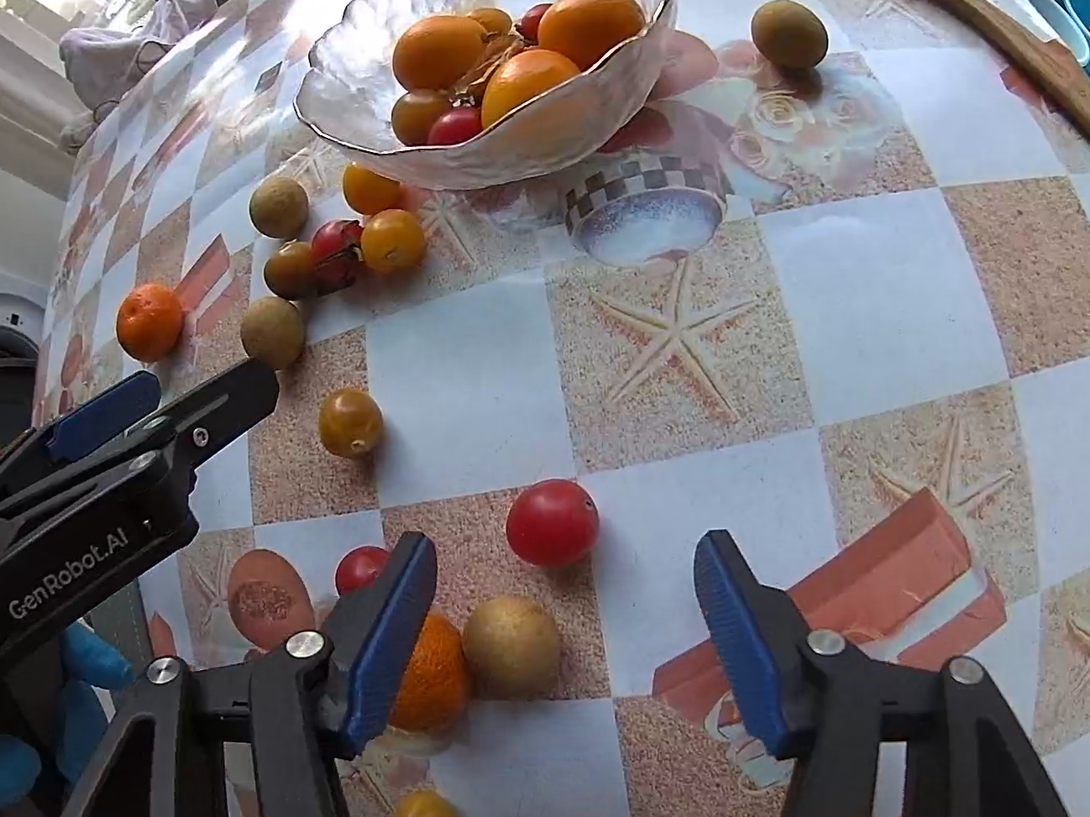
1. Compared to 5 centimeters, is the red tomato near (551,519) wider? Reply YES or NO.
NO.
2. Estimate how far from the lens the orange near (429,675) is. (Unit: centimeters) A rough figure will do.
That's 12 centimeters.
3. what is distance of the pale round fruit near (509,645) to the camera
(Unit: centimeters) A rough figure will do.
It's about 12 centimeters away.
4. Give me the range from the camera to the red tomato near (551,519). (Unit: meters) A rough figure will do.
Estimated at 0.12 meters.
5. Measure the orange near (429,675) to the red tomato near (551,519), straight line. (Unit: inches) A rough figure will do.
I'd say 2 inches.
